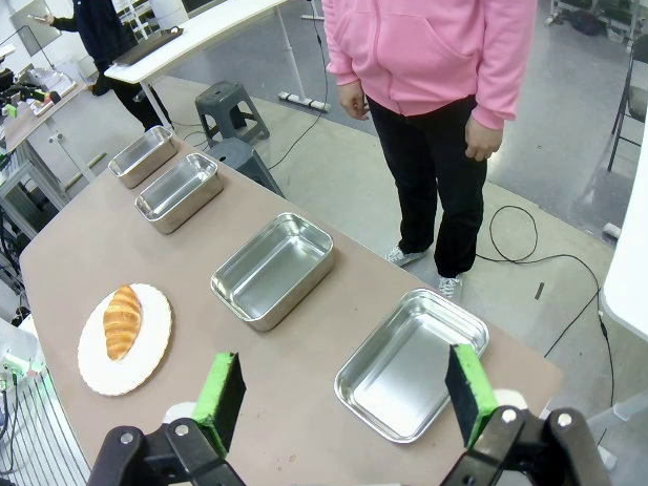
Which has the lower depth value, the point at <150, 64> or the point at <336, 150>?
point at <150, 64>

Determine whether the grey stool at <221, 98> is located at a distance greater than 4.2 feet from the camera. Reply YES or NO.
YES

What's the range from the camera to the point at <24, 238>? Measure in feet. Number only.
7.1

Could you estimate how far the point at <83, 462> is from the camera? Measure in feet. Number only.
2.0

what is distance of the point at <71, 213> to the camera
Measure in feet. Number only.
3.0

Judge whether the point at <447, 79> lies more than 1.1 feet away from the camera. Reply YES or NO.
YES

What's the distance to the point at <191, 133> from the camera position? Measure in feet. Number only.
9.3

